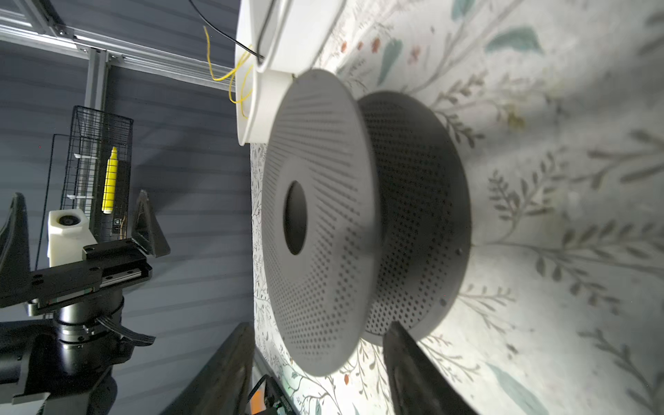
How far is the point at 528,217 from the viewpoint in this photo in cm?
10.3

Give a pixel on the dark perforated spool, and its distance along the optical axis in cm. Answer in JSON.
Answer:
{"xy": [316, 223], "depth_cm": 14.4}

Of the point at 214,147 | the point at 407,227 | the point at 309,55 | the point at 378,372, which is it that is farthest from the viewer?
the point at 214,147

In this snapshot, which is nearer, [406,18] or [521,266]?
[521,266]

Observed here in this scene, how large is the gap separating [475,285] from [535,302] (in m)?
0.03

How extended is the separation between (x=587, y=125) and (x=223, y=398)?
15.0 cm

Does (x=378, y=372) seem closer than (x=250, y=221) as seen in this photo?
Yes

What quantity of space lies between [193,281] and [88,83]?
528 mm

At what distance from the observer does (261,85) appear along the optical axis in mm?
328

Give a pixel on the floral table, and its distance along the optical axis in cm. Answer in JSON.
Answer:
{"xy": [574, 179], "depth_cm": 9.1}

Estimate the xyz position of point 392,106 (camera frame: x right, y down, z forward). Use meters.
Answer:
(0.055, -0.068, 0.176)

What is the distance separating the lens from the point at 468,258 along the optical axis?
0.415 feet

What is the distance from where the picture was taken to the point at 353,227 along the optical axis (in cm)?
10.9

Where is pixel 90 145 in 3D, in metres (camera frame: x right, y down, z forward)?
(-0.543, -0.126, 0.551)

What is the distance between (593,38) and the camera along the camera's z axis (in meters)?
0.09

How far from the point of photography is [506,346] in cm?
11.0

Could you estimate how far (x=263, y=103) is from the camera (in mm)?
342

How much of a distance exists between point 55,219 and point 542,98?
480mm

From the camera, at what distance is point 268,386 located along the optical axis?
43.8 centimetres
